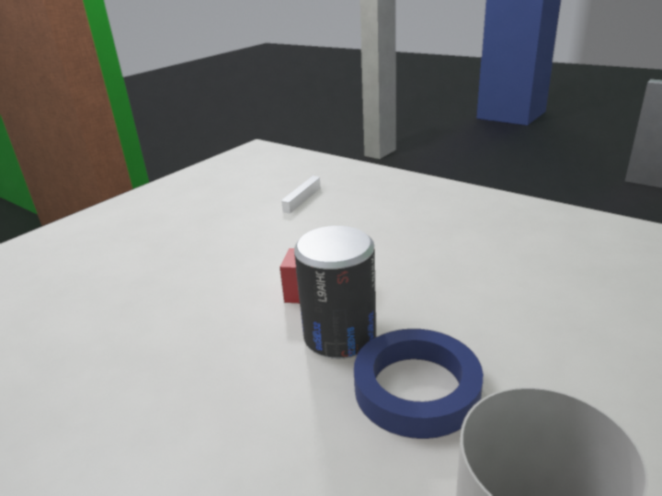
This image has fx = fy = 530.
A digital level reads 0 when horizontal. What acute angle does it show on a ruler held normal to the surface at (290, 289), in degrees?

0°

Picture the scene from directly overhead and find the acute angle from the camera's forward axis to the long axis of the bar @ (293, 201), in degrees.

28°

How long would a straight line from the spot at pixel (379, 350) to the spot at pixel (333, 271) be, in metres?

0.088 metres

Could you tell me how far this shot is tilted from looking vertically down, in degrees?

60°

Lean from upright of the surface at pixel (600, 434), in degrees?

0°

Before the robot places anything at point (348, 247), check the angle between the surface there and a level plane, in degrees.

0°

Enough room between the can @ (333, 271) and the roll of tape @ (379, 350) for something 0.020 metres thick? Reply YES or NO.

NO

